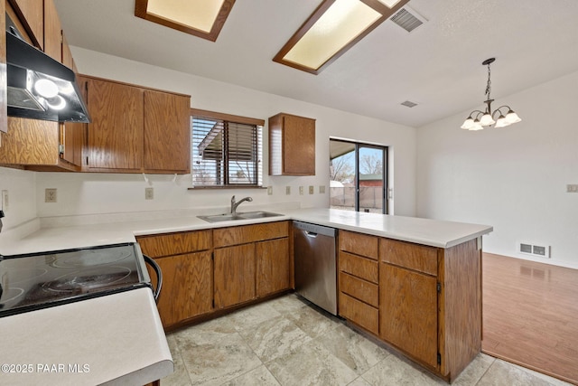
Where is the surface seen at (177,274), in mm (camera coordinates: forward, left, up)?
(2051, 915, -667)

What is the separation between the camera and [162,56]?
2.36 m

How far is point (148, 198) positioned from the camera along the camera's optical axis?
2471 millimetres

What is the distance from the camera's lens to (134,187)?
2.40 meters

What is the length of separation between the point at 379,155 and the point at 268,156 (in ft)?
8.63

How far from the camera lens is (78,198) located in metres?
2.17

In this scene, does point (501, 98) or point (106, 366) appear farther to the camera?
point (501, 98)

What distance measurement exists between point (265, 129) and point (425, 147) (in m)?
3.72

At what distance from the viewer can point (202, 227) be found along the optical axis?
2.13m

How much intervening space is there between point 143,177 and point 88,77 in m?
0.91

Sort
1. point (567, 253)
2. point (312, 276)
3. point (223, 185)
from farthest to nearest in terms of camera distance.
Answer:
1. point (567, 253)
2. point (223, 185)
3. point (312, 276)

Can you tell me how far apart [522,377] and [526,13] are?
3.02 meters

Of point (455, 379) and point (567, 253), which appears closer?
point (455, 379)

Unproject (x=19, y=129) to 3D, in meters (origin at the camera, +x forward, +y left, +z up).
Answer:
(1.16, 1.25, 0.29)

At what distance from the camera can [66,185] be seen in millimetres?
2123

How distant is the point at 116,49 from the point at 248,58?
46.1 inches

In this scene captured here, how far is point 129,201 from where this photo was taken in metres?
2.39

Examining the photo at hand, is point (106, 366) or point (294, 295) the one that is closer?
point (106, 366)

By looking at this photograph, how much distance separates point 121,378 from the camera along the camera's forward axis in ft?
1.46

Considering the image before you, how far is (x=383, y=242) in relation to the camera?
5.92 feet

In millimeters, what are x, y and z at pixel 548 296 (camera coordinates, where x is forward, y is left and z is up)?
(2742, -2847, -1129)

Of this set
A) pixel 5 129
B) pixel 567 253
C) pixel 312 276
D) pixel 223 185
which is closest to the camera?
pixel 5 129

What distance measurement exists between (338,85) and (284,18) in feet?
4.42
